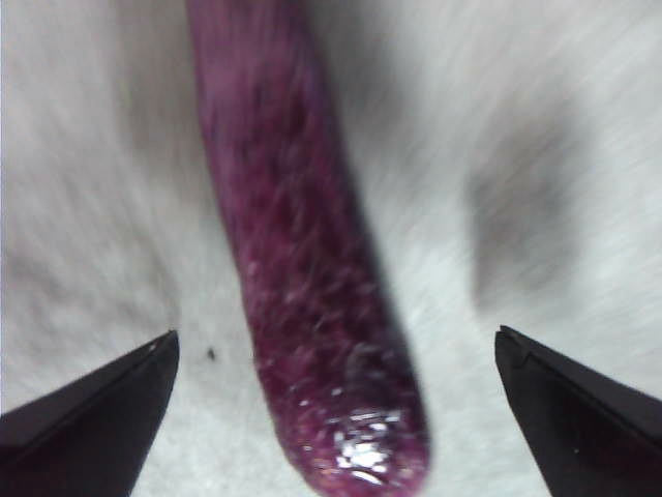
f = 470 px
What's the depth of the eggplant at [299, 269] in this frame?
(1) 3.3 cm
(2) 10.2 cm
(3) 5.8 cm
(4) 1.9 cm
(2)

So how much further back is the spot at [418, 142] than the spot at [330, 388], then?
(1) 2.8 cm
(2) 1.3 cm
(1)

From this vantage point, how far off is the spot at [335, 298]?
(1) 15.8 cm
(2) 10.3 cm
(2)

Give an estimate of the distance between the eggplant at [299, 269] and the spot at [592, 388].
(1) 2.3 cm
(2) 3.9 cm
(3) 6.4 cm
(3)

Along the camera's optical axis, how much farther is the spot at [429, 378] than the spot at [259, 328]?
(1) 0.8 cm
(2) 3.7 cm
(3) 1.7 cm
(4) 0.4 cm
(2)

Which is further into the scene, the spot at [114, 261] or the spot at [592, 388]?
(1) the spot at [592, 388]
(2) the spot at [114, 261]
(2)

